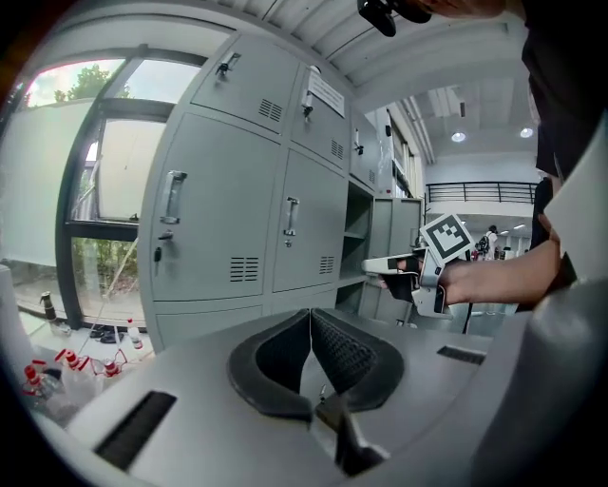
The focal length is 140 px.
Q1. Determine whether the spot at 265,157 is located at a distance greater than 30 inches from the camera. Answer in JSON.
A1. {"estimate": false}

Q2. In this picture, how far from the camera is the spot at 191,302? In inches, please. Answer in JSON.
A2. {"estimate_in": 10.0}

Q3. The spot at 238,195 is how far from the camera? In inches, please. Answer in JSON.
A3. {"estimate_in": 12.2}

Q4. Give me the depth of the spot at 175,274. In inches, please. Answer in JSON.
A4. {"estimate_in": 9.2}

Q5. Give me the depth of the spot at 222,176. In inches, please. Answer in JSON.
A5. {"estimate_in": 11.1}

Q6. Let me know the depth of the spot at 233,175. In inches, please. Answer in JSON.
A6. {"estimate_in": 11.7}

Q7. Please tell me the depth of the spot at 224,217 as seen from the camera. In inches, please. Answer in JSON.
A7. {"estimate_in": 11.6}

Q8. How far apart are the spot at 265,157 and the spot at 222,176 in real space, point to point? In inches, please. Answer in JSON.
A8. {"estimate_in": 4.9}

